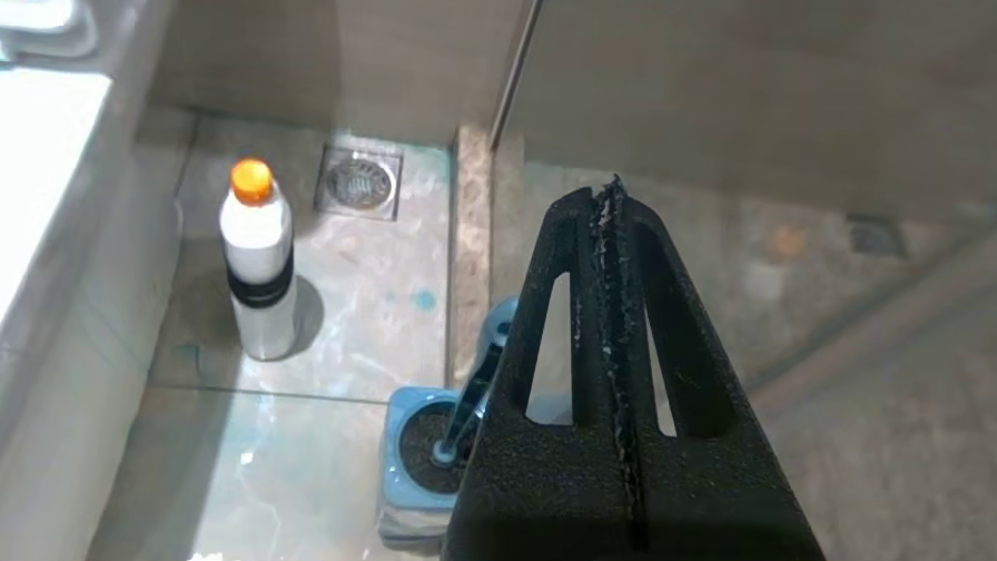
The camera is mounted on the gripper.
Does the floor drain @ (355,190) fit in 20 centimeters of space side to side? yes
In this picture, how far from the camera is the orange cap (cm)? roughly 56.6 centimeters
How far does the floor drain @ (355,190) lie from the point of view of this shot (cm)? roughly 89.3 centimeters
